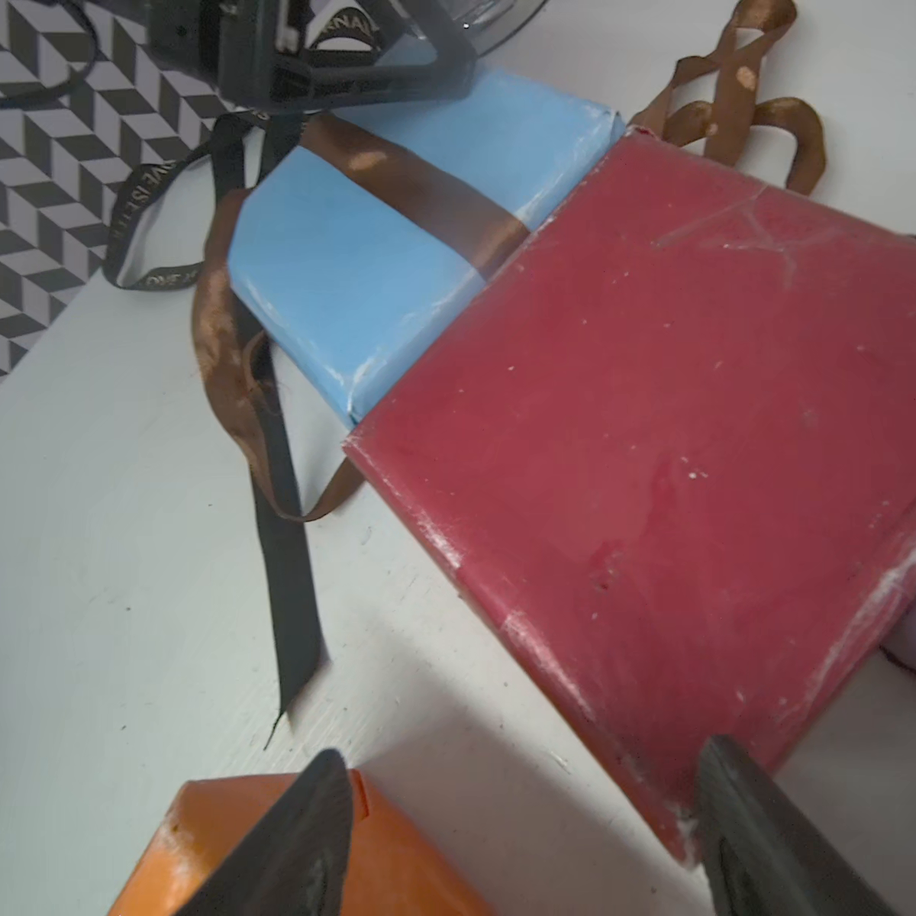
Query: If the robot was trying to centre the black ribbon near (x=285, y=555), did its aim overshoot to the right?
Result: yes
Query: A stop to keep the black ribbon near (x=285, y=555) from being shoved away by the gripper should go on which side of the black ribbon near (x=285, y=555), right or left, in the camera's view?
Result: left
Query: If you were aiming the camera, would you swing it left or right to put the dark red box near (x=713, y=444) dead centre?
Result: right
